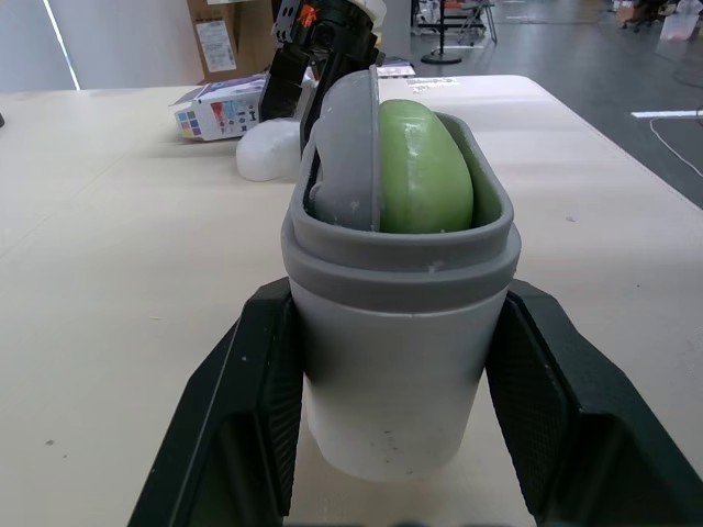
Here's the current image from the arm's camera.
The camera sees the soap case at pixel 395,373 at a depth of 7.2 centimetres.
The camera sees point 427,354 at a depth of 7.0 centimetres.
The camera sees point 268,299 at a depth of 8.1 centimetres.
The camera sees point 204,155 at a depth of 35.1 centimetres.
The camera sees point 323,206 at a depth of 7.5 centimetres.
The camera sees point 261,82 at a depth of 36.4 centimetres.
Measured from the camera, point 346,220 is 7.3 centimetres away.
